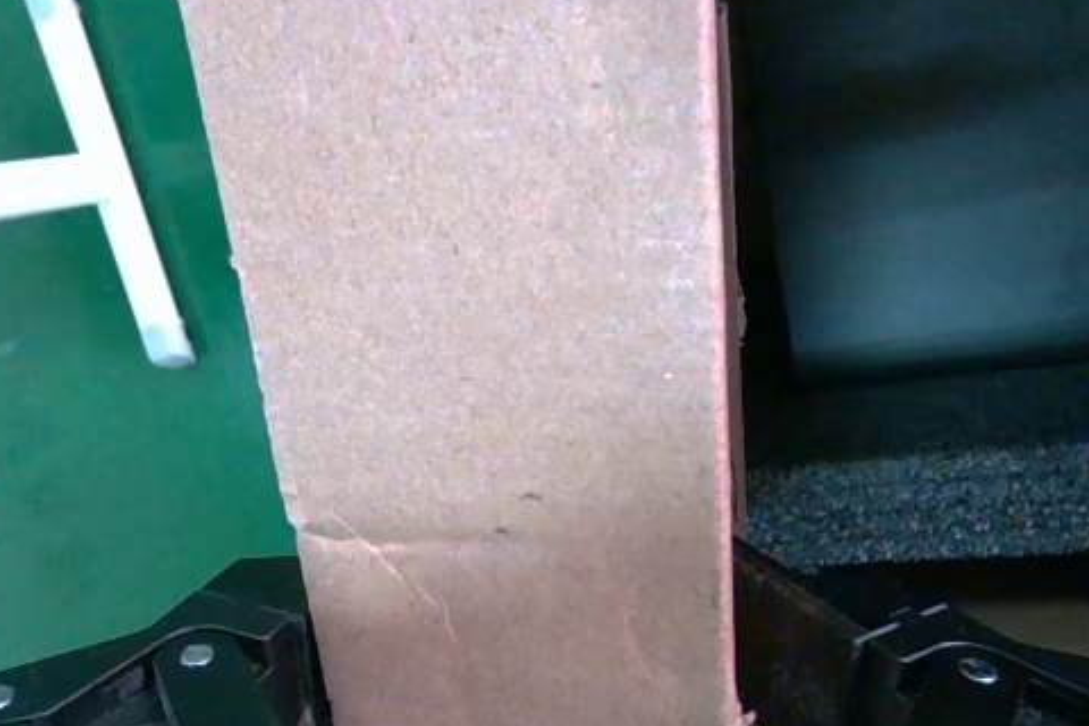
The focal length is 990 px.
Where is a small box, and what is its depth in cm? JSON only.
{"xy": [497, 389], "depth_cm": 11.7}
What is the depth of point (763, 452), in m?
0.385
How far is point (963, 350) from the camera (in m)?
0.416
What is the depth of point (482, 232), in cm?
11.1
